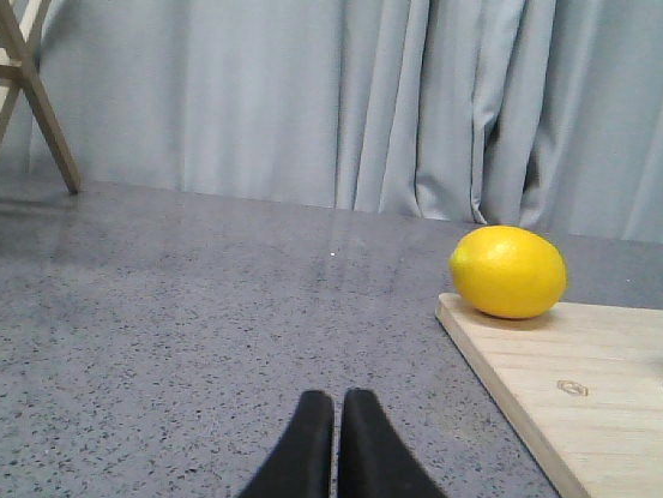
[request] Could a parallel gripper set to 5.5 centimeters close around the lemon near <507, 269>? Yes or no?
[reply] no
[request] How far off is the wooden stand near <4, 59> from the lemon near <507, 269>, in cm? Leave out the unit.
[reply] 41.5
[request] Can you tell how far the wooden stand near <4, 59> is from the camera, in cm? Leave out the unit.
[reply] 46.7
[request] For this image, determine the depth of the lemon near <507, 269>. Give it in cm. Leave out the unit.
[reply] 38.8
